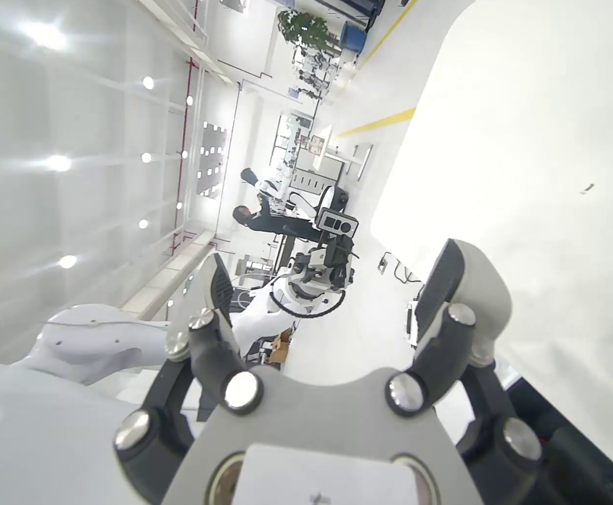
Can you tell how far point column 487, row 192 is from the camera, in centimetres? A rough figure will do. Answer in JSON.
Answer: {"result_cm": 31}
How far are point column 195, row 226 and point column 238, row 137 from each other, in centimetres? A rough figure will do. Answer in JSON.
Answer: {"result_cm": 329}
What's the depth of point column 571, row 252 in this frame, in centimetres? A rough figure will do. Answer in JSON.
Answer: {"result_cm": 20}
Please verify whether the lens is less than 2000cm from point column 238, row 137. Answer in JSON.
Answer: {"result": true}
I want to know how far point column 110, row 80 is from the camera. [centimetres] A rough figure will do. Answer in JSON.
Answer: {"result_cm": 432}
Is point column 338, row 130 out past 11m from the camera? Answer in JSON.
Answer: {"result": false}
